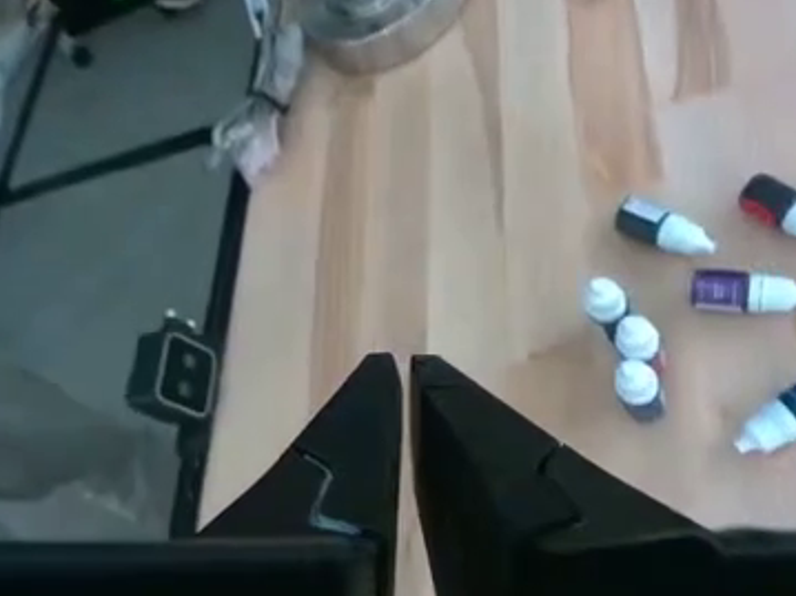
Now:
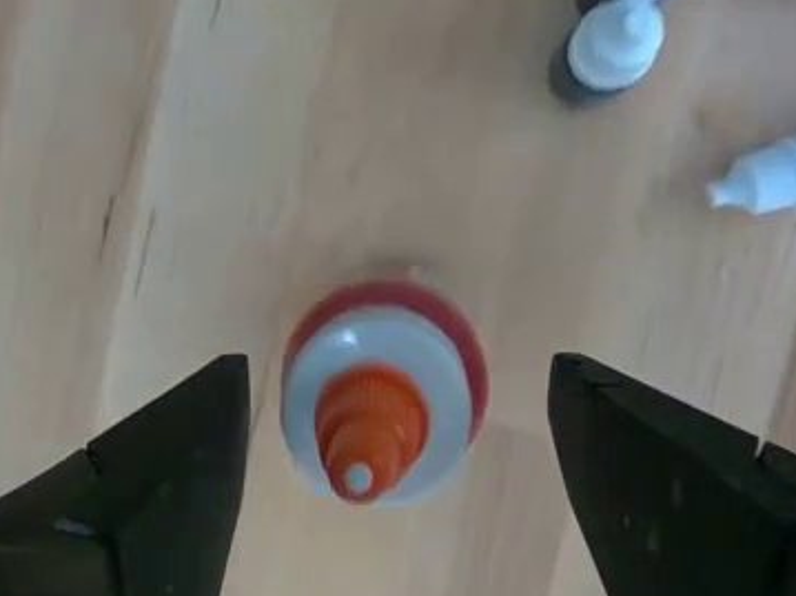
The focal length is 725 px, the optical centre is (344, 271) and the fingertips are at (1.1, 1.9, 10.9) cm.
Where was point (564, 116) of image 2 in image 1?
[643, 428]
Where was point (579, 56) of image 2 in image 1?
[620, 391]
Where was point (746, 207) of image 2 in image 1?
[758, 449]
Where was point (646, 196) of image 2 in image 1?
[705, 459]
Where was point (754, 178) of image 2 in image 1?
[753, 431]
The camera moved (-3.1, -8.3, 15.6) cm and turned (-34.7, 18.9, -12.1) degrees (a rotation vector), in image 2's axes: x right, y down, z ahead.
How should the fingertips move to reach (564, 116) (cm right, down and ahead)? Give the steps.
In image 1: (643, 428)
Lens distortion: small
Corrected for the turn = (643, 428) rotated by (34.7, -18.9, 12.1) degrees = (399, 9)
Disparity in x = 399 − 564 = -165 px
Pixels from centre = 399 − 344 = 55 px
Depth = (focal length × move right − pixels from centre × move ahead) ÷ disparity = (725 × (-3.1) − 55 × 15.6) ÷ (-165) = (-2247.5 − 858) ÷ (-165) = -3105.5 ÷ (-165) = 18.8 cm
Right of the camera = (x − centre x) × depth ÷ focal length = (564 − 344) × 18.8 ÷ 725 = 5.7 cm
Down from the camera = (y − centre y) × depth ÷ focal length = (116 − 271) × 18.8 ÷ 725 = -4.0 cm
Offset = (right, down, depth) − fingertips = (5.7, -4.0, 18.8) − (1.1, 1.9, 10.9) = (4.6, -5.9, 7.9) cm
Would the fingertips close on that exact spot? no
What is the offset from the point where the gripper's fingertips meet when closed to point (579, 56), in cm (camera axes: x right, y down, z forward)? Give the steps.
In image 1: (620, 391)
Lens distortion: small
Corrected for the turn = (620, 391) rotated by (34.7, -18.9, 12.1) degrees = (391, -33)
Disparity in x = 391 − 579 = -188 px
Pixels from centre = 391 − 344 = 47 px
Depth = (focal length × move right − pixels from centre × move ahead) ÷ disparity = (725 × (-3.1) − 47 × 15.6) ÷ (-188) = (-2247.5 − 733.2) ÷ (-188) = -2980.7 ÷ (-188) = 15.9 cm
Right of the camera = (x − centre x) × depth ÷ focal length = (579 − 344) × 15.9 ÷ 725 = 5.2 cm
Down from the camera = (y − centre y) × depth ÷ focal length = (56 − 271) × 15.9 ÷ 725 = -4.7 cm
Offset = (right, down, depth) − fingertips = (5.2, -4.7, 15.9) − (1.1, 1.9, 10.9) = (4.1, -6.6, 5.0) cm
Would the fingertips close on that exact spot? no
